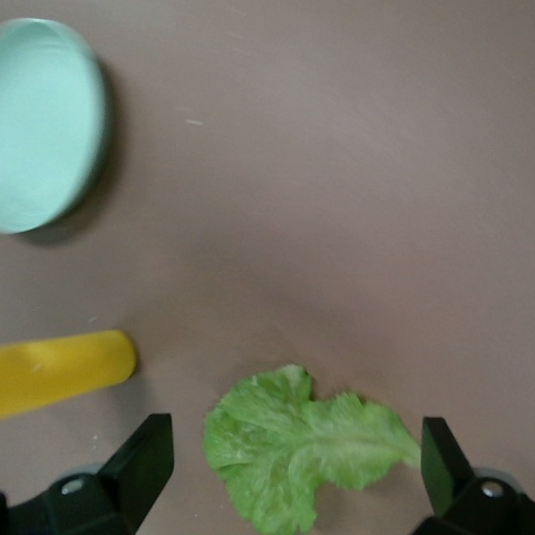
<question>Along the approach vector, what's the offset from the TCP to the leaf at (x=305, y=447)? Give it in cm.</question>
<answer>13.1 cm</answer>
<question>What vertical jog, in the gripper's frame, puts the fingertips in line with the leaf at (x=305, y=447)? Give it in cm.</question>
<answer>8.1 cm down</answer>
